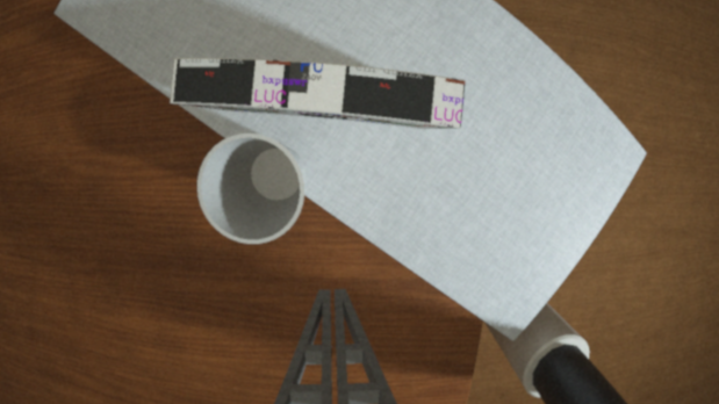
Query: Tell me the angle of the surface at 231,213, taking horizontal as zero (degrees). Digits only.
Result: 83
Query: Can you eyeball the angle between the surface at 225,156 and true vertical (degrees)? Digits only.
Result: 7
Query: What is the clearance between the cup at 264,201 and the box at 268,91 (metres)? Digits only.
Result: 0.017
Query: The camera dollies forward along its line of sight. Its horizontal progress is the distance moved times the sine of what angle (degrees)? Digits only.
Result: 11
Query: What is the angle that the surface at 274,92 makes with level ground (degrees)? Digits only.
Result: 0
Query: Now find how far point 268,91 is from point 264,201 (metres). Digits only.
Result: 0.143
